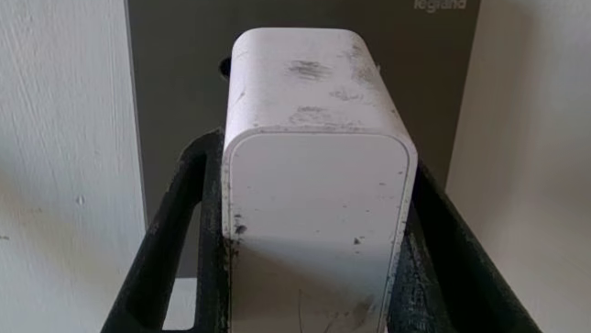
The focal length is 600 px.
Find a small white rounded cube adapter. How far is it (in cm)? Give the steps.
Position in the image: (313, 208)
Edge pixels: (223, 223), (405, 223)
Size in the image = 405 - 223 = 182 px
Actual size ≈ 3.0 cm
Distance = focal length × actual size / size in the image = 600 × 3.0 / 182 = 9.9 cm
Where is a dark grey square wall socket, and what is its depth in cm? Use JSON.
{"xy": [449, 53], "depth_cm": 15.1}
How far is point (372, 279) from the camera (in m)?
0.104
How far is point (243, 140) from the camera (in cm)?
9.1
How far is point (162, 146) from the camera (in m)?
0.162
